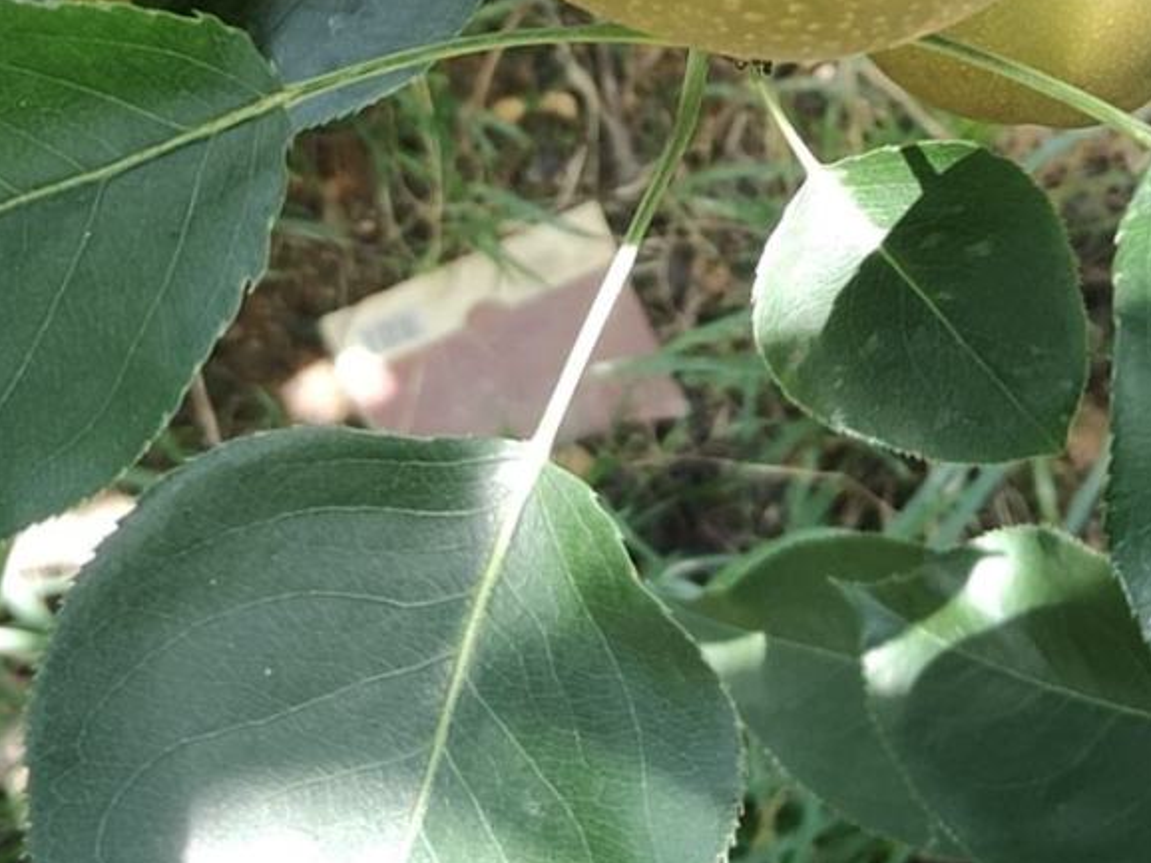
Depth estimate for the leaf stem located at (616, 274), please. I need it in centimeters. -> Around 41.3 centimeters.
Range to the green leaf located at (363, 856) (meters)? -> 0.345 meters or so.
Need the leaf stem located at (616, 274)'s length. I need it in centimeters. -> Around 5.5 centimeters, longest side.
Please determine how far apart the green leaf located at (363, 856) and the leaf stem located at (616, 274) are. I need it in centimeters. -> Just about 9.0 centimeters.
